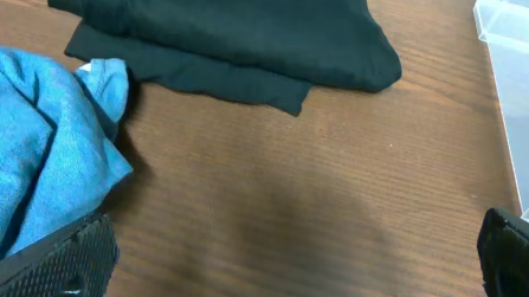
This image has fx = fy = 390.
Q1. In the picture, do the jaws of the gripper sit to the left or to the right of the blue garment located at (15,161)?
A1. right

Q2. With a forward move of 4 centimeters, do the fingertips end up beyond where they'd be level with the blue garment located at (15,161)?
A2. no

